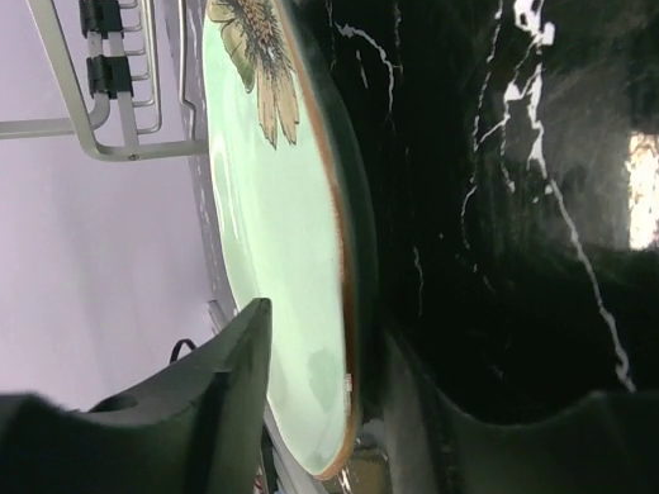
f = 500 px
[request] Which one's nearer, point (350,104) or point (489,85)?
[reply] Point (489,85).
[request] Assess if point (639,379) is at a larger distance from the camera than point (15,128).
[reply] No.
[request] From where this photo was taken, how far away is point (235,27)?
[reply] 15.7 cm.
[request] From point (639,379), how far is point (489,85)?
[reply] 5.4 cm.
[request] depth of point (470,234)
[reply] 10.3 cm.
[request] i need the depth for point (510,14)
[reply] 8.2 cm.
